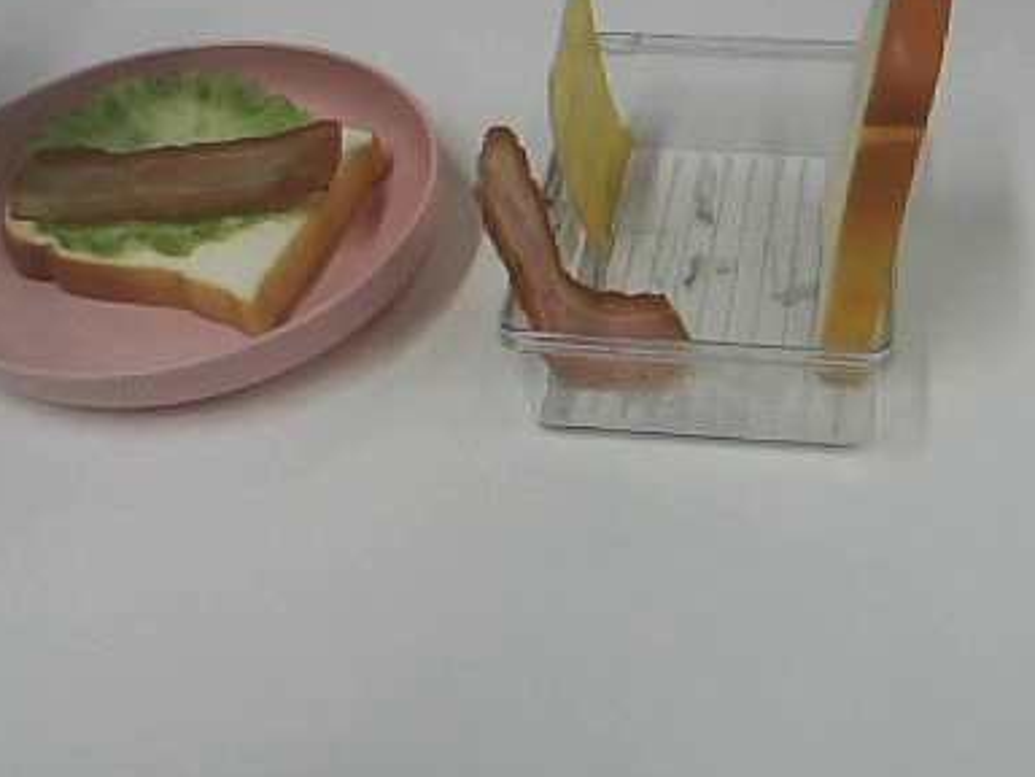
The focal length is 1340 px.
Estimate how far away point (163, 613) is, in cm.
43.5
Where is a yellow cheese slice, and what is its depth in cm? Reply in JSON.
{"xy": [594, 138], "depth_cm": 53.6}
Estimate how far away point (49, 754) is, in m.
0.40
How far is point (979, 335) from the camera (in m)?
0.51
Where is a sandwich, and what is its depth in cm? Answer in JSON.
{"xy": [192, 190], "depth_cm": 52.4}
